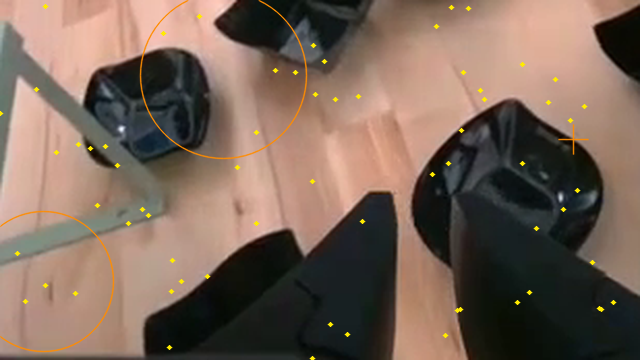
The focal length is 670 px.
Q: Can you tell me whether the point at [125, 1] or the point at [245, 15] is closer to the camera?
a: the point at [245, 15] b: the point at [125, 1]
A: a
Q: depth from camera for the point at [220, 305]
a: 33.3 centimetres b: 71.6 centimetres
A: a
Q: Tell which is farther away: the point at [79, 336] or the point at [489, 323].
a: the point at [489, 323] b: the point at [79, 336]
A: b
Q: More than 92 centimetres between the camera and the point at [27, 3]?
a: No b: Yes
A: a
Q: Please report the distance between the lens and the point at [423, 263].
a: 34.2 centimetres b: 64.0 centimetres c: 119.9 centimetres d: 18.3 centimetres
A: a
